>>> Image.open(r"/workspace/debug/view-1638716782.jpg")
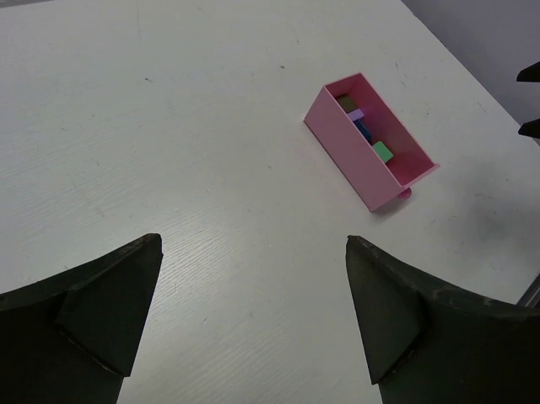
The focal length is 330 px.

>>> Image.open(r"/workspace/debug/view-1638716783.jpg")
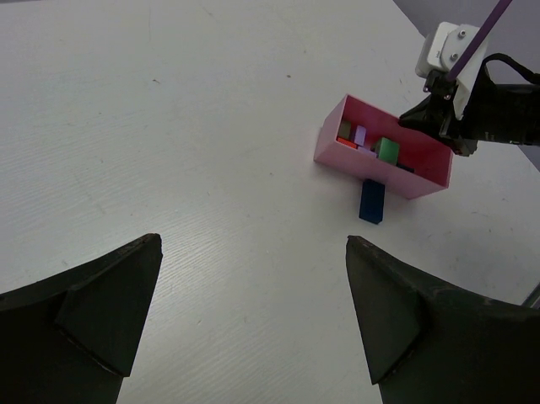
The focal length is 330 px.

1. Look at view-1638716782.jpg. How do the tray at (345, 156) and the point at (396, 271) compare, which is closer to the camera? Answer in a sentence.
The point at (396, 271) is the nearer one.
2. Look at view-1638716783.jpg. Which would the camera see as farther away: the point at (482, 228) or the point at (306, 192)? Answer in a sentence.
The farther one is the point at (482, 228).
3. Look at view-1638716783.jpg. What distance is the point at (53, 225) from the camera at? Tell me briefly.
Looks like 33.4 cm.
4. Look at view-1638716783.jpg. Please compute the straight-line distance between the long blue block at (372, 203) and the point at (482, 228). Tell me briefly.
Somewhere around 21.5 cm.
